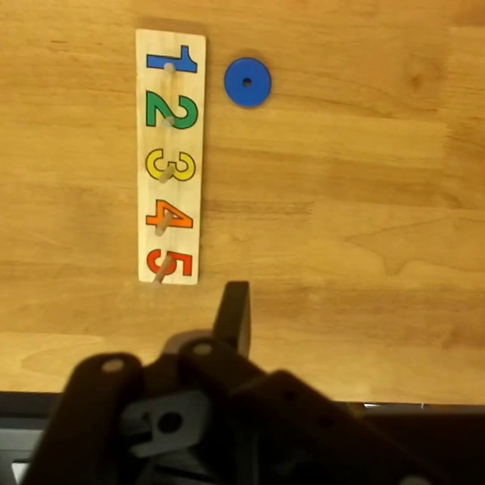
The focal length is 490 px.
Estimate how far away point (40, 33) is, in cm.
39.0
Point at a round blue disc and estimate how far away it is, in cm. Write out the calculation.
Pixel: (248, 95)
Opposite edges: (247, 57), (247, 108)
Size in pixels = 108 - 57 = 51 px
Real size: about 4.0 cm
Distance from the camera = focal length * real size / size in pixels = 490 * 4.0 / 51 = 38.4 cm
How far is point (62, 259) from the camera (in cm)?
46.3
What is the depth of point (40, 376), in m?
0.513
